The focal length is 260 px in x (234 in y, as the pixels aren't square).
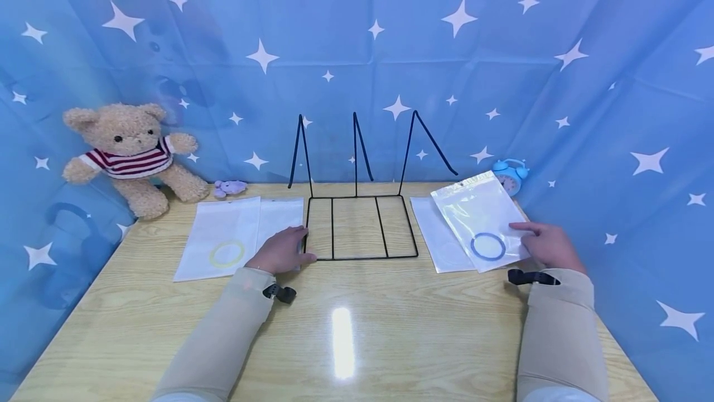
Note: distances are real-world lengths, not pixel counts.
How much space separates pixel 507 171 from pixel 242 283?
0.699 m

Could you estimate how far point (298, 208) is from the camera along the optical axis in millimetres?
689

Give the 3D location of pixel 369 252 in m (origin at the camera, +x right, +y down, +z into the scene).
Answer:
(0.046, 0.131, 0.600)

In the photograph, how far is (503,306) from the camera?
517 mm

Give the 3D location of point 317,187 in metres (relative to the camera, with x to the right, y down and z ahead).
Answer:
(-0.089, -0.041, 0.744)

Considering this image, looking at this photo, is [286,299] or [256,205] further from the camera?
[256,205]

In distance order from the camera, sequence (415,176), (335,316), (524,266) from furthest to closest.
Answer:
(415,176) → (524,266) → (335,316)

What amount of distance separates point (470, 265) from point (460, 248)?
48 mm

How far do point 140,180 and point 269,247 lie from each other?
393mm

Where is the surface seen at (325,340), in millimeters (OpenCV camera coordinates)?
(-43, 271, 461)

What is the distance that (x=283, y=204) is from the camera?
0.695 meters

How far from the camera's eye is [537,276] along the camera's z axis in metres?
0.474

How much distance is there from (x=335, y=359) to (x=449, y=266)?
0.308 m

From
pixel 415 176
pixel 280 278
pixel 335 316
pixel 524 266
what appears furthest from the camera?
pixel 415 176

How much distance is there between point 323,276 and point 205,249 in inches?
10.79

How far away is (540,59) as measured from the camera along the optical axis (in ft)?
1.725

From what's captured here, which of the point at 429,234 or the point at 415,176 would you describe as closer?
the point at 429,234

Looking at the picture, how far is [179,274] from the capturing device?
54.2 centimetres

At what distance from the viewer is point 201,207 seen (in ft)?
2.227

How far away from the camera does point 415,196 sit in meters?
0.729

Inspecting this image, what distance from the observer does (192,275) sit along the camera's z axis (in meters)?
0.541

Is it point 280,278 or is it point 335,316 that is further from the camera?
point 280,278

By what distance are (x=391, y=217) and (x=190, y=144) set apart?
52.8cm
